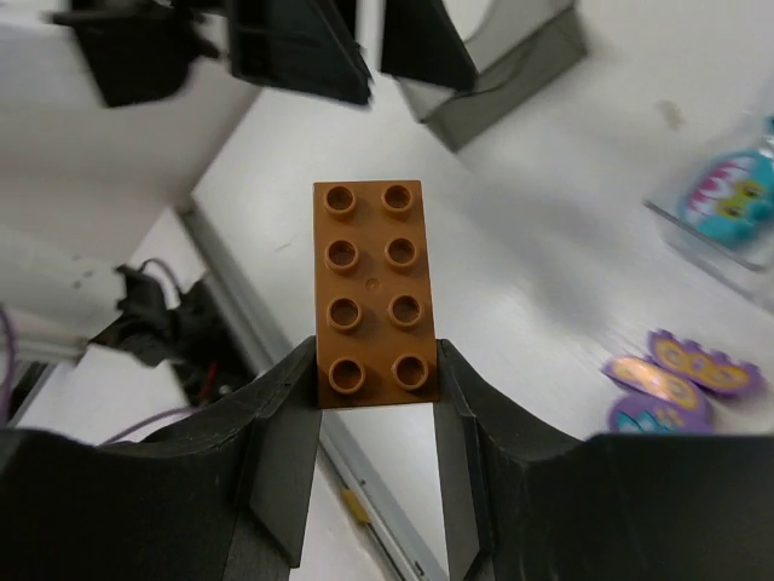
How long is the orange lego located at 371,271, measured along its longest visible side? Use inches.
around 2.5 in

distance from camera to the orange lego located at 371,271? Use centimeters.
around 12.9 cm

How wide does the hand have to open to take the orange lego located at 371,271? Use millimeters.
around 30 mm

